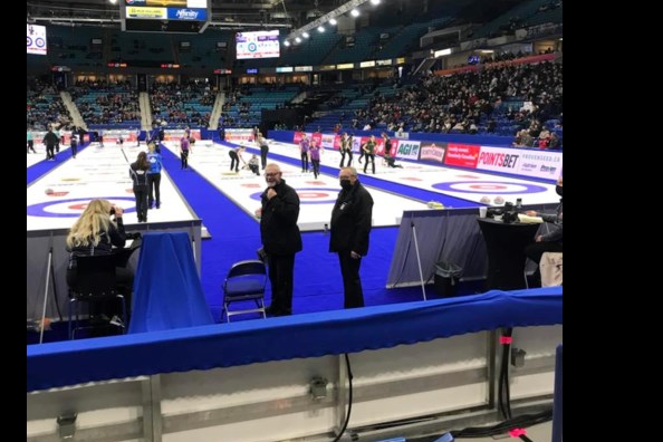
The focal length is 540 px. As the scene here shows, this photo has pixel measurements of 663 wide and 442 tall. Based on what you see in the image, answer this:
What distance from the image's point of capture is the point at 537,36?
31.3 metres

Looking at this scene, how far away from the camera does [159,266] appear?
480 cm

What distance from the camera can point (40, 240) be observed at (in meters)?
5.43

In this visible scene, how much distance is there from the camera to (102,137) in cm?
3550

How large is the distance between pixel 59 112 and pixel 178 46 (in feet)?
48.2

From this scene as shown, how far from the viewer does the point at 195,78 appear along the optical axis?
56.3 meters

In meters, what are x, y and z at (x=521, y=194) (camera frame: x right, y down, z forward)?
(4.43, -0.63, 12.97)

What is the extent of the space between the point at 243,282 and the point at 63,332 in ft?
6.31

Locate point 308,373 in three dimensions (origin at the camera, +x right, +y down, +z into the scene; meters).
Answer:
(-0.16, 1.04, 3.78)

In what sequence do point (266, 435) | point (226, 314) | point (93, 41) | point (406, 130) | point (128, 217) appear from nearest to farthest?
point (266, 435)
point (226, 314)
point (128, 217)
point (406, 130)
point (93, 41)

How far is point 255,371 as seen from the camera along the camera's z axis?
3602mm

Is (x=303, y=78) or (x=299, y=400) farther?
(x=303, y=78)

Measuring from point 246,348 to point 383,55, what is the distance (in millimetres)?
46155

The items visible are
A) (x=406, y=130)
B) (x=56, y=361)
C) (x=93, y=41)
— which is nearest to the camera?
(x=56, y=361)

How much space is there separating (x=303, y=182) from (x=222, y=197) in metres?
3.08

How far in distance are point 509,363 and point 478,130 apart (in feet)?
79.9

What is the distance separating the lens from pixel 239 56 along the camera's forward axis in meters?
26.2

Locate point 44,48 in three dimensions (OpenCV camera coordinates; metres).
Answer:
(-12.85, -7.70, 23.06)

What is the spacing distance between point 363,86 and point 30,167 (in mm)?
34934

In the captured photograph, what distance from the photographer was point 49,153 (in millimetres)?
21624

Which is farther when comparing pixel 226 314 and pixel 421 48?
pixel 421 48

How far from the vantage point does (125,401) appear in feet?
11.0
